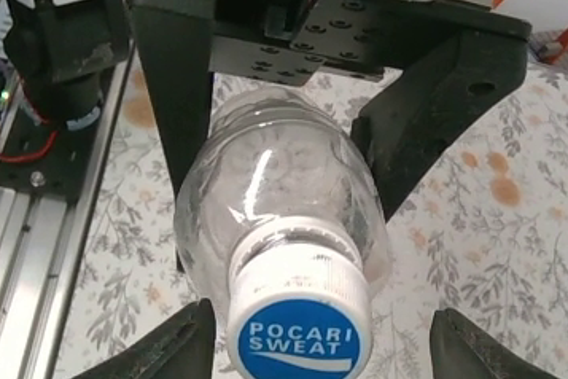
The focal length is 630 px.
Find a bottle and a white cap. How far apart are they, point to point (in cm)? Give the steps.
Bottle: at (279, 277), depth ≈ 12.2 cm
White cap: at (299, 314), depth ≈ 12.0 cm
Offset in the image plane ≈ 0.8 cm
Depth offset = 12.2 - 12.0 = 0.2 cm
Total distance = sqrt(offset in the image plane^2 + depth offset^2) = sqrt(0.8^2 + 0.2^2) = 0.8 cm
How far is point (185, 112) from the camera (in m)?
0.187
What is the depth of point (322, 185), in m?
0.163
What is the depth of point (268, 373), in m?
0.128
